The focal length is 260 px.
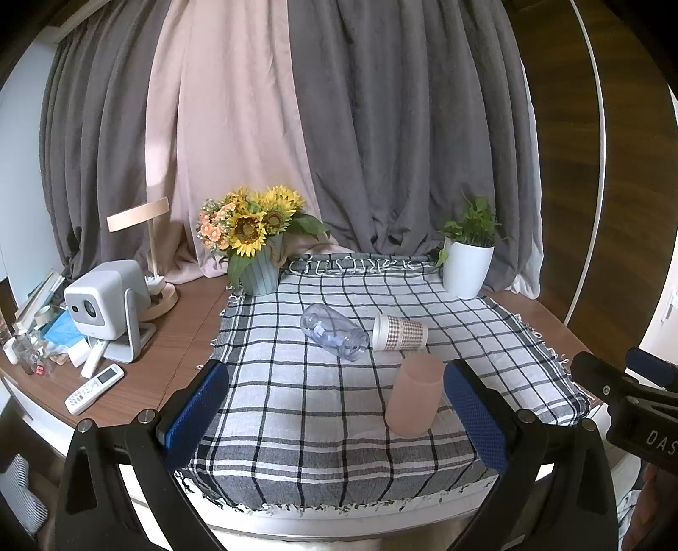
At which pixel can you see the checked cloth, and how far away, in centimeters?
(297, 416), 35.0 centimeters

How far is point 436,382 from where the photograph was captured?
0.28 m

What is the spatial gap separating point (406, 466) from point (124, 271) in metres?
0.59

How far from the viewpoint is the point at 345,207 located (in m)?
0.73

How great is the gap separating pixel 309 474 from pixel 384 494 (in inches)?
4.45

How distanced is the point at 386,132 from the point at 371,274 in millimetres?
426

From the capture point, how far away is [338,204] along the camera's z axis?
2.473ft

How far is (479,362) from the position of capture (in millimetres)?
435

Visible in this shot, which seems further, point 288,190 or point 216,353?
point 288,190

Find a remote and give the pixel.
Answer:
(94,388)

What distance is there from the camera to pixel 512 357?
1.438ft

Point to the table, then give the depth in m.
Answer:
(178, 339), 0.500 m

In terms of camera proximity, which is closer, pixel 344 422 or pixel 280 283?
pixel 344 422

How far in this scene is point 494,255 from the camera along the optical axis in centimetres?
69.9

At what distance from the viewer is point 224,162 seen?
0.61 metres

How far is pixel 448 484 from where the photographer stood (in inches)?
10.84

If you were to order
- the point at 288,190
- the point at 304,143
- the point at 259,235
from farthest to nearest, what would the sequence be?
1. the point at 304,143
2. the point at 288,190
3. the point at 259,235

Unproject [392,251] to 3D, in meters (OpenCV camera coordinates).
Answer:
(0.175, -0.115, 0.802)

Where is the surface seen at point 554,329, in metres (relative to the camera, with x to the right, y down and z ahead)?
(0.586, 0.113, 0.510)

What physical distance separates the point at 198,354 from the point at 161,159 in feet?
1.92
